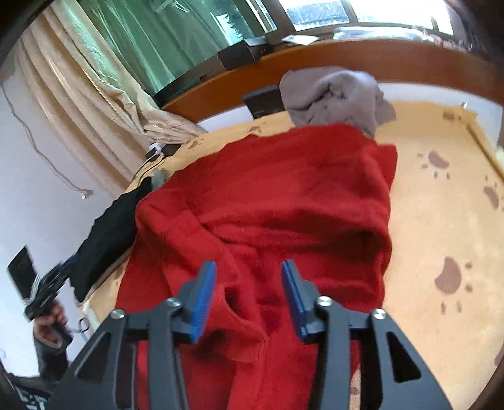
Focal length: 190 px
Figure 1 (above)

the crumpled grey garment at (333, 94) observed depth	10.6 inches
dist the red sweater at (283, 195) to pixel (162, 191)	10.6 inches
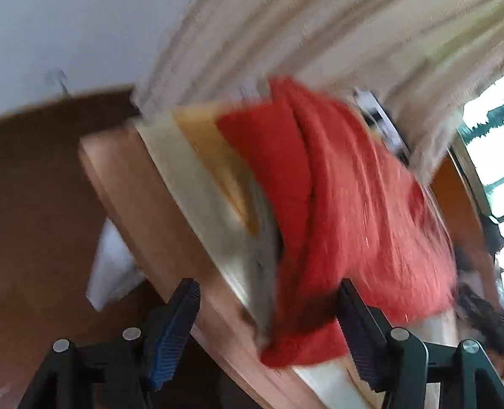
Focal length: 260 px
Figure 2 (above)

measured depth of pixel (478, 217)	21.6 inches
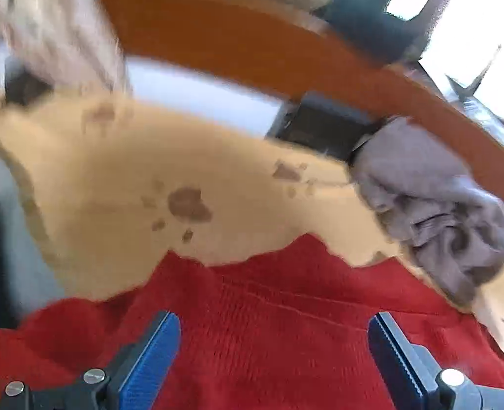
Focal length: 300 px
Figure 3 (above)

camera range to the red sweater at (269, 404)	5.8 inches
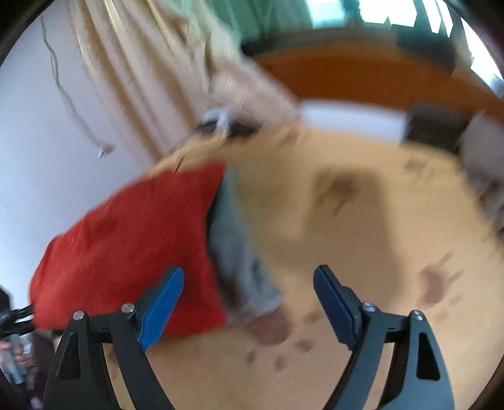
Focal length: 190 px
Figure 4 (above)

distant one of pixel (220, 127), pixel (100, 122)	pixel (100, 122)
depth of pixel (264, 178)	8.1 inches
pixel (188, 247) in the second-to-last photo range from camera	9.2 inches
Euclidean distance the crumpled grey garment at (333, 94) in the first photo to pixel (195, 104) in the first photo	17.5 inches
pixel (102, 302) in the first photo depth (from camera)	12.2 inches
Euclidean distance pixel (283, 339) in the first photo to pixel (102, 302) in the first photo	15.7 inches
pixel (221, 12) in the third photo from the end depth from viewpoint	24.9 inches
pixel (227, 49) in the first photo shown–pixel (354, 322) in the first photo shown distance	21.2 inches
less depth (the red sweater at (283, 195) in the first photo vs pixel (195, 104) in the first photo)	the red sweater at (283, 195) in the first photo
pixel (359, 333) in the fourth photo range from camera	2.2 inches
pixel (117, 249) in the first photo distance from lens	14.3 inches
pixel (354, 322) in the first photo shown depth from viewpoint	2.5 inches
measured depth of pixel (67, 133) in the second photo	30.9 inches
